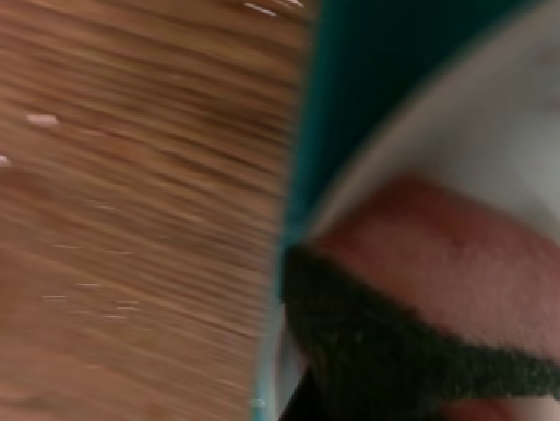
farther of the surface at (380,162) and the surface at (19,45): the surface at (19,45)
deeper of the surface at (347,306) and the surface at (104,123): the surface at (104,123)
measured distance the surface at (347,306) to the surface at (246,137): 4 cm
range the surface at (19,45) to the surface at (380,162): 7 cm
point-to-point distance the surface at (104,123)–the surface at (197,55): 3 cm
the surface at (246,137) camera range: 9 cm
